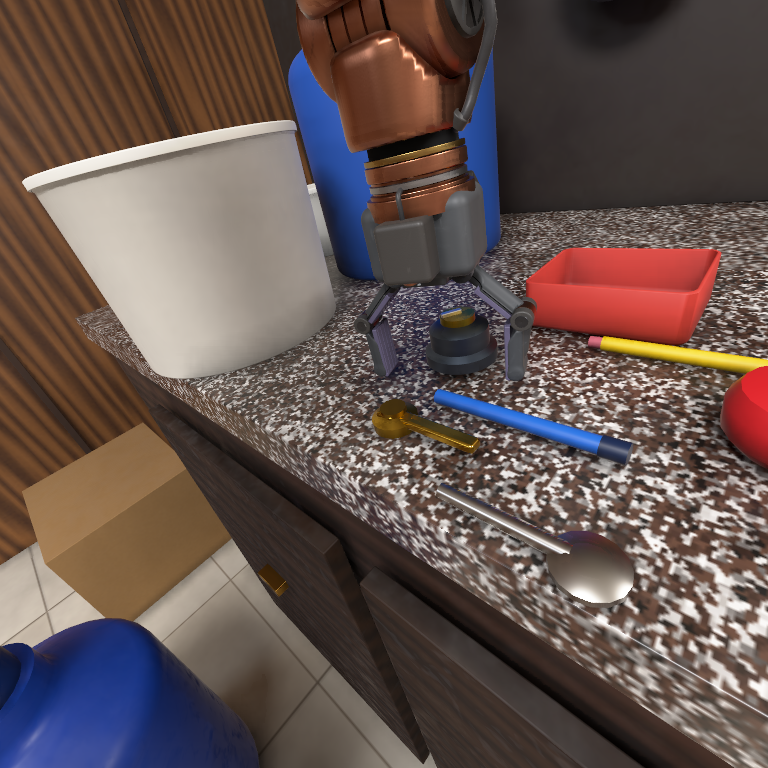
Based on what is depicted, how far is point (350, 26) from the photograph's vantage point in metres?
0.192

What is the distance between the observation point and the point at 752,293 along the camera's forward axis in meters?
0.357

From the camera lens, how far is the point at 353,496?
280mm

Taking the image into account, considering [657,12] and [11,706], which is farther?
[657,12]

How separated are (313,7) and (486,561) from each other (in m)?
0.285

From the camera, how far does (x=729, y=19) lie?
49.4 centimetres

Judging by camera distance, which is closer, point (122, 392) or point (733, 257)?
point (733, 257)

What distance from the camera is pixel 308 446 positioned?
303mm

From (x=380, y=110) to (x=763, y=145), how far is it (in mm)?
637

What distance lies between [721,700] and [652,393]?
7.22 inches

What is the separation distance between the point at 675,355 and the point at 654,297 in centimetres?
4.6

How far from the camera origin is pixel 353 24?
191mm

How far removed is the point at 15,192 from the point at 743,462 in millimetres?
1926

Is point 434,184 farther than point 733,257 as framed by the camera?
No

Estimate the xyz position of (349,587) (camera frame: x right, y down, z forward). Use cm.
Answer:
(-3.8, 22.2, 42.8)

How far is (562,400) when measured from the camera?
0.943 feet

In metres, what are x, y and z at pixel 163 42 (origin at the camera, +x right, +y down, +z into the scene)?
(-0.846, -1.310, 1.502)

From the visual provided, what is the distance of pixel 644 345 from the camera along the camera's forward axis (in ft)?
0.999

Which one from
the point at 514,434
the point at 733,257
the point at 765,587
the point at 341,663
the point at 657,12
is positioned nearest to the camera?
the point at 765,587

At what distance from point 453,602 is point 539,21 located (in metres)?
0.826

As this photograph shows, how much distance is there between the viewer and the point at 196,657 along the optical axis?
42.15 inches

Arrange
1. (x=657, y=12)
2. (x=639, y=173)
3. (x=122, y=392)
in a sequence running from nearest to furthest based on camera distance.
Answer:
1. (x=657, y=12)
2. (x=639, y=173)
3. (x=122, y=392)

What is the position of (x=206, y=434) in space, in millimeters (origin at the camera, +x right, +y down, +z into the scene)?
(-286, 81, 631)
